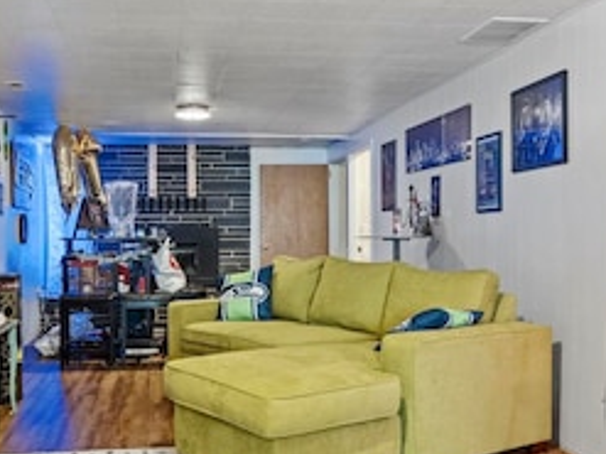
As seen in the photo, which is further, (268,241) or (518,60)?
(268,241)

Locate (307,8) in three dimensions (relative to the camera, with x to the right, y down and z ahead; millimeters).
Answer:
(14, -1074, 3759)

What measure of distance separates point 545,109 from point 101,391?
3.48 metres

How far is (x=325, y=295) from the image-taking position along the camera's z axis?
537cm

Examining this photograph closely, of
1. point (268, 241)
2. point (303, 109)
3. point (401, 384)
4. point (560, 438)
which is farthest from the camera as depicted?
point (268, 241)

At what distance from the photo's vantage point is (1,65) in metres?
4.78

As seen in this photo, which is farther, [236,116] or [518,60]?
[236,116]

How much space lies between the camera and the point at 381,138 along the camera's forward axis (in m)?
7.28

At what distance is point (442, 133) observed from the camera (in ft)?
18.6

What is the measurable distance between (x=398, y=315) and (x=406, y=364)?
1279 millimetres

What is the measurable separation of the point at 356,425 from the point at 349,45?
235cm

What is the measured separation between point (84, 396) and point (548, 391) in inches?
120

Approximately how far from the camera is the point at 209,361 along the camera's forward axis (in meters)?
3.57

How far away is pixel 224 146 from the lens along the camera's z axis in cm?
892

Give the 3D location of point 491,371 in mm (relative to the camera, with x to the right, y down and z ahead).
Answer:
(890, 694, 3621)

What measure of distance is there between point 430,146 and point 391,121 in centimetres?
109

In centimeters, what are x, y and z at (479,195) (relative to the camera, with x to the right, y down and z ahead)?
(115, -20, 504)

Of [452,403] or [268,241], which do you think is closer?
[452,403]

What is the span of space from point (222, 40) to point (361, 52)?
2.99 feet

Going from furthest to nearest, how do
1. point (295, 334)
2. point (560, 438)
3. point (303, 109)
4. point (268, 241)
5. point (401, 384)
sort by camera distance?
point (268, 241)
point (303, 109)
point (295, 334)
point (560, 438)
point (401, 384)

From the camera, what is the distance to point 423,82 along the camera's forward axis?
18.5 ft

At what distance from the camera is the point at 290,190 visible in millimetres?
9195

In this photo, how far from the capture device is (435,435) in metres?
3.40
